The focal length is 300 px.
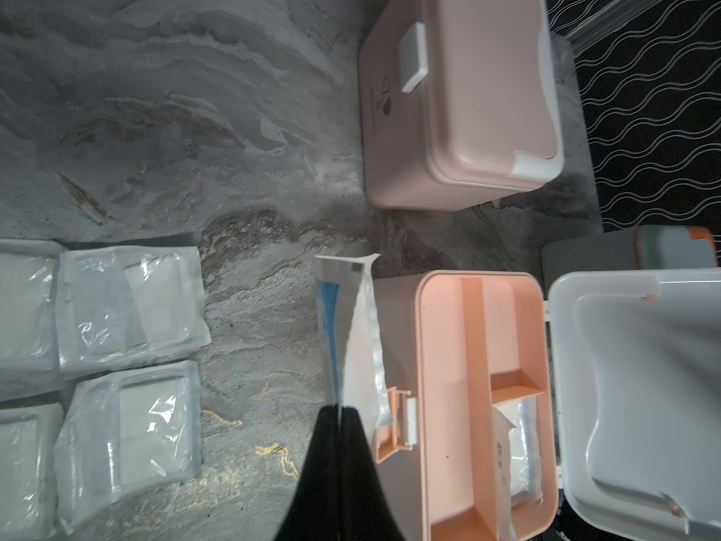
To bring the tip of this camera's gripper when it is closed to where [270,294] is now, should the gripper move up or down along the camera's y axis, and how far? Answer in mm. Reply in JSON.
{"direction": "up", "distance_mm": 23}

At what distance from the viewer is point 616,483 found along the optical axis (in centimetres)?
30.6

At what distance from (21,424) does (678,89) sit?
38.52 inches

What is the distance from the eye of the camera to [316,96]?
358 millimetres

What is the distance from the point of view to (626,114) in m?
0.622

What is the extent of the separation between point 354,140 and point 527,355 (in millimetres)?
301

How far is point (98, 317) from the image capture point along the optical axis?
0.247m

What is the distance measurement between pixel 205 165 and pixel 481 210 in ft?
1.269

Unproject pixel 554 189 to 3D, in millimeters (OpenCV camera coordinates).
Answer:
(347, -138, 563)

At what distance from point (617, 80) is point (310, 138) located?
26.61 inches

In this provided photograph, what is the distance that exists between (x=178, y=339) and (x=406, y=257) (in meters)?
0.273

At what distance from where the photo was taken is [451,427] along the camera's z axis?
11.34 inches

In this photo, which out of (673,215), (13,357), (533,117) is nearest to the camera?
(13,357)

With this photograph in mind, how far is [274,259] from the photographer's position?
0.321 m

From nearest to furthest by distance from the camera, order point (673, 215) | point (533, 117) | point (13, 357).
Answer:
1. point (13, 357)
2. point (533, 117)
3. point (673, 215)

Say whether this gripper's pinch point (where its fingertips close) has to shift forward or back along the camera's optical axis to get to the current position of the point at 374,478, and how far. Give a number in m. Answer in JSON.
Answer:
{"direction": "back", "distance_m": 0.026}

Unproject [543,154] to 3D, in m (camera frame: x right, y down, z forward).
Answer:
(0.172, -0.103, 0.293)

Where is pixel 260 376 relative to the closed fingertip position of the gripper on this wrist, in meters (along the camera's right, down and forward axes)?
(-0.098, 0.054, 0.210)

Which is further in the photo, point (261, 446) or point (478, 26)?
point (261, 446)

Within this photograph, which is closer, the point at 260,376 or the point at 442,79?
the point at 442,79

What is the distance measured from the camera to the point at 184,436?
0.886ft

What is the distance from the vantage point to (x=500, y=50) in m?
0.279

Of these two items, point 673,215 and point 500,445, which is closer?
point 500,445

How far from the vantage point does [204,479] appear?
28.0 centimetres

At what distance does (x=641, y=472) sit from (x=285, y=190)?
0.425 metres

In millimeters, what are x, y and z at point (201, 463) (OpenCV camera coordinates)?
(-148, 167, 279)

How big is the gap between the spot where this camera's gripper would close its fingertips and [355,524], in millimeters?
39
